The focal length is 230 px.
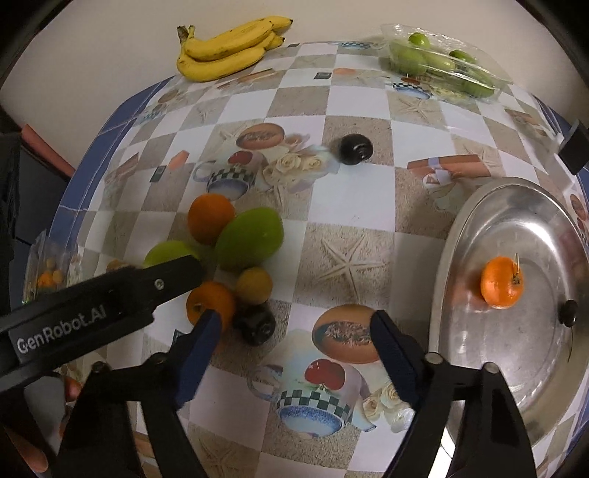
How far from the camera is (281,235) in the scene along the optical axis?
147mm

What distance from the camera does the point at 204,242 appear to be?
16.3 centimetres

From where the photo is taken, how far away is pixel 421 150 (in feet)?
0.548

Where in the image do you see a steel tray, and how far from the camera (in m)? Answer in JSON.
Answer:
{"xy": [479, 331], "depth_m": 0.115}

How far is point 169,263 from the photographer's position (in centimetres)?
10.3

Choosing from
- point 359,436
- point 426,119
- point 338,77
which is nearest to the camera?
point 359,436

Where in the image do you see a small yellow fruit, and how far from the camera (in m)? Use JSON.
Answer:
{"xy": [254, 285], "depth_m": 0.142}

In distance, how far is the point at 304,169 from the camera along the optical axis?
7.22 inches

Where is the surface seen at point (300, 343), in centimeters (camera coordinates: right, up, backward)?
(0.5, -6.1, -14.3)

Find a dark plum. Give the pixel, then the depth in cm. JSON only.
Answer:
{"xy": [255, 324], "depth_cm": 13.3}

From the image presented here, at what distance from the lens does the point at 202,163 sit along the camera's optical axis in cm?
21.4

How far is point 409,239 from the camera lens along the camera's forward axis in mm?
149

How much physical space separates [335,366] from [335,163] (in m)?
0.158

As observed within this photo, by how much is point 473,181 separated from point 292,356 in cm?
21.1

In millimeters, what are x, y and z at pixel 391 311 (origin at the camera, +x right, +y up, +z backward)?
(66, -39, -137)

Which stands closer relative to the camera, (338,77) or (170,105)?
(338,77)

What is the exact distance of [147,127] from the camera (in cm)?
28.5

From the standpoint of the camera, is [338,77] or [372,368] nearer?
[372,368]

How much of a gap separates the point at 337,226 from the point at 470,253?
0.106m

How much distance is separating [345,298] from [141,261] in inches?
7.84
